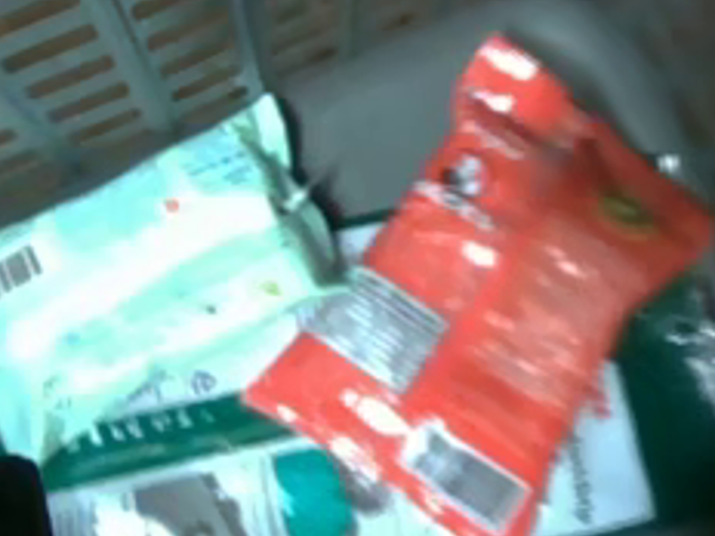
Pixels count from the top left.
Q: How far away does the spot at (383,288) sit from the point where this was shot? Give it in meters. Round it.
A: 0.36 meters
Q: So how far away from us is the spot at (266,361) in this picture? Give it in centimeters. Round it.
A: 37 centimeters
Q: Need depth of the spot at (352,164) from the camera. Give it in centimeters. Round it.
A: 39 centimeters
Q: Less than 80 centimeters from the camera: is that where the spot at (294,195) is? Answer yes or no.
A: yes
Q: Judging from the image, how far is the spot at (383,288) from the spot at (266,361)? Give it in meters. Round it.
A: 0.05 meters
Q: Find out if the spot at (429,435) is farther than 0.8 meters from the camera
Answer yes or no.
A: no
